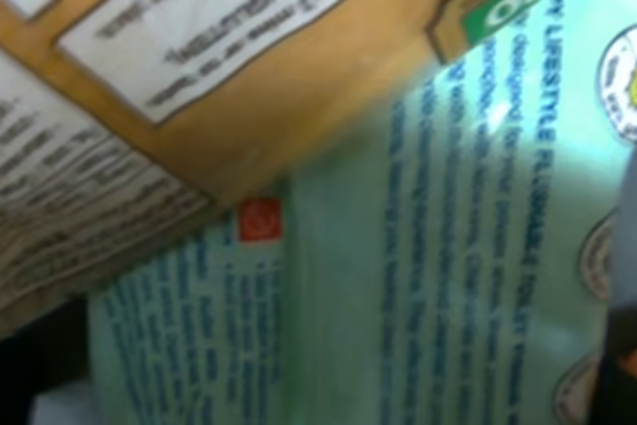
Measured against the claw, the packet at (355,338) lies right.
